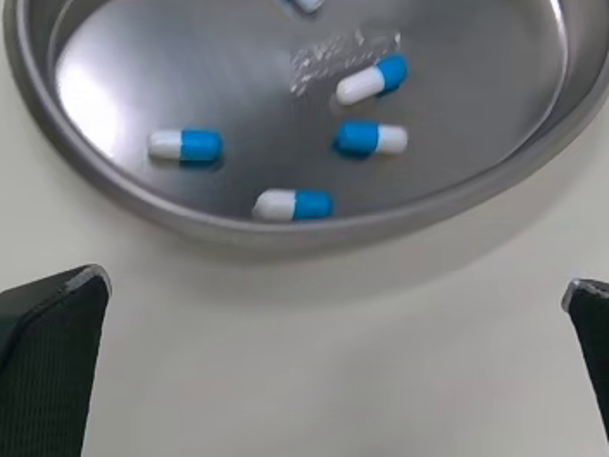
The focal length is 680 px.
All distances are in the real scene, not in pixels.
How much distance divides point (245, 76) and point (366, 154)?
0.040 metres

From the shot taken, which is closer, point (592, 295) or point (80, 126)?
point (592, 295)

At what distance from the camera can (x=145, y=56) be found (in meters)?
0.182

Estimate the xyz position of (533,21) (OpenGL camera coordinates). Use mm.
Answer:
(72, 65, -215)

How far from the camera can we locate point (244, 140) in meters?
0.181

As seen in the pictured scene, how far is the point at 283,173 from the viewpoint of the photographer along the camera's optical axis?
0.589ft

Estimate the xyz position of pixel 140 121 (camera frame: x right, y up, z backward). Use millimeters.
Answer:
(-43, 28, -174)

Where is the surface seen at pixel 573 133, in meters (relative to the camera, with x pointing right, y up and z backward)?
(0.072, 0.025, -0.181)

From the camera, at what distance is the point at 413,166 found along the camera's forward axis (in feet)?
0.616

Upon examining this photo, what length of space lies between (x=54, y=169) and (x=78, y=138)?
0.65 inches

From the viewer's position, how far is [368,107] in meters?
0.193

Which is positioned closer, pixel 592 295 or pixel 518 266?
pixel 592 295

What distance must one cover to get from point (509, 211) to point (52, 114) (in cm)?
12.3

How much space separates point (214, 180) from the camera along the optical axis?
0.173 meters

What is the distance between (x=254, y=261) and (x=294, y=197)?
0.019m

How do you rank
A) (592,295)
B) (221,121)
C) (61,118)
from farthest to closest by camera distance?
1. (221,121)
2. (61,118)
3. (592,295)

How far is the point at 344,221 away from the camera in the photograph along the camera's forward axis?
0.510 feet

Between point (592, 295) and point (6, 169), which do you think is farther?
point (6, 169)

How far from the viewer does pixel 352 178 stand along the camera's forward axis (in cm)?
18.3

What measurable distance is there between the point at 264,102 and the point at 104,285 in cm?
10.1

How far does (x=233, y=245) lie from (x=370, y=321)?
39 millimetres

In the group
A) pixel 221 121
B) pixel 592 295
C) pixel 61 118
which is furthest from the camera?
pixel 221 121

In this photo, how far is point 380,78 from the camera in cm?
19.4
